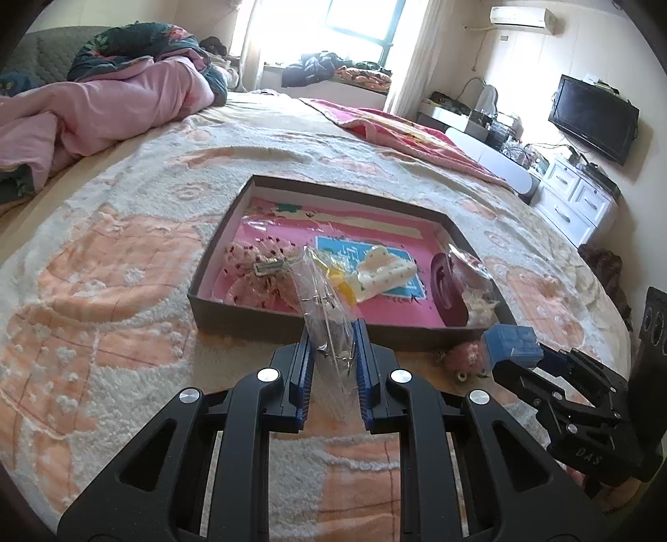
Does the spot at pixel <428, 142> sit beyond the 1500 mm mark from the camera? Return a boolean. False
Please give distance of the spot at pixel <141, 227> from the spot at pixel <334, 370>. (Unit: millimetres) Going straight from the spot at pixel <141, 227> to the spot at pixel <334, 370> covers 295 mm.
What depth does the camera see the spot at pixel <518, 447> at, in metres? Seen from the camera, the spot at pixel <518, 447> lies at a depth of 0.042 m.
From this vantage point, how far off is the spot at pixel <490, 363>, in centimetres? The spot at pixel <490, 363> is at a depth of 13.5 cm.
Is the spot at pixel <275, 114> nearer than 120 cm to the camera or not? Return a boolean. True
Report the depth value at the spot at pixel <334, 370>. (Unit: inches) From the lens, the spot at pixel <334, 370> is about 4.0 in away.
